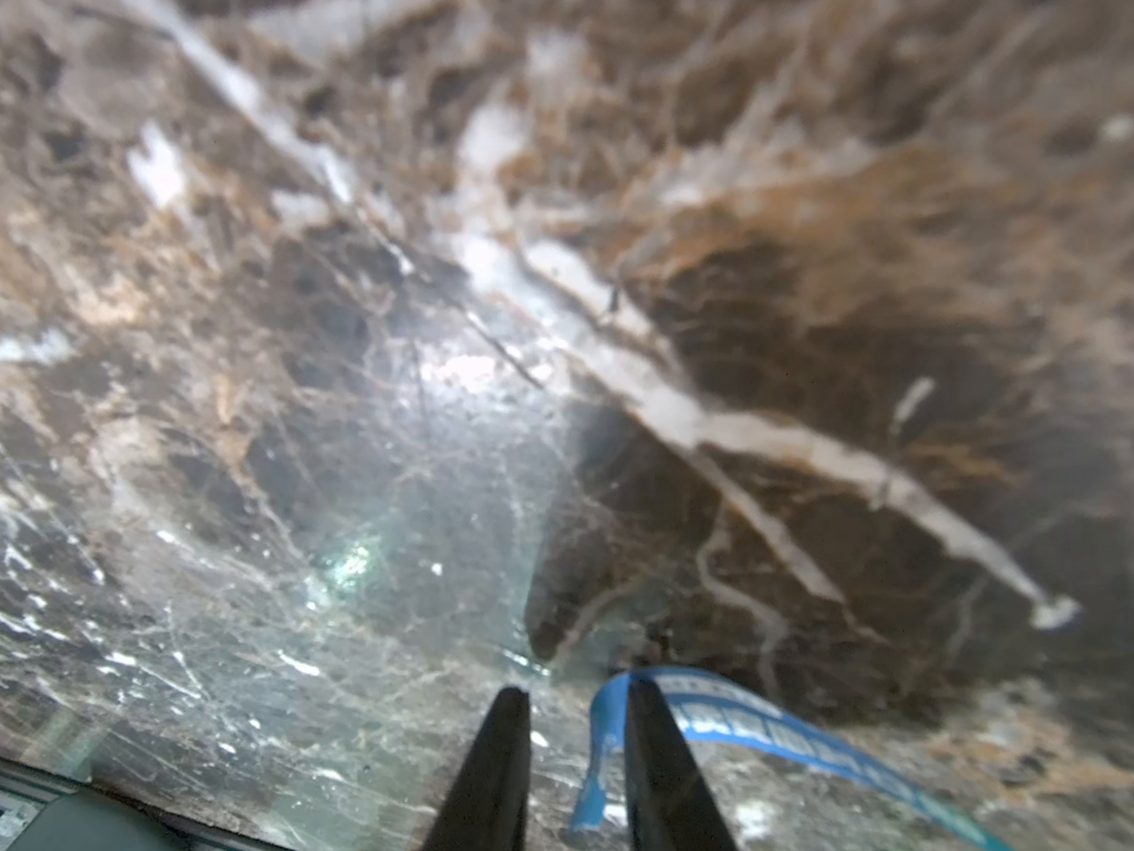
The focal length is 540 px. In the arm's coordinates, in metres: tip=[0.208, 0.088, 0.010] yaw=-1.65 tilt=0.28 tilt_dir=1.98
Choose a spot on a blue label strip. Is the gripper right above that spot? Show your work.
Blue label strip: at (719, 715)
Spot straight below the gripper: (585, 688)
Gap right in the image ~ 0.023 m
Gap up in the image ~ 0.010 m (as if seen from straight overhead; perspective puts the point's pixel below the landing spot)
Image right, in the arm's axes = (cos(yaw), sin(yaw)) = (cos(-1.65), sin(-1.65)) = (-0.079, -0.997)
Image up, in the arm's axes = (-sin(yaw), cos(yaw)) = (0.997, -0.079)
Move = gap right * image right + gap up * image up = 0.023 * (-0.079, -0.997) + 0.010 * (0.997, -0.079) = (0.008, -0.024) m
New position = tip + move = (0.208, 0.088) + (0.008, -0.024) = (0.216, 0.064) m
Distance to move = sqrt(0.008**2 + (-0.024)**2) = 0.025 m
Lined up (within 0.02 m)? 0.025 >= 0.02, so no
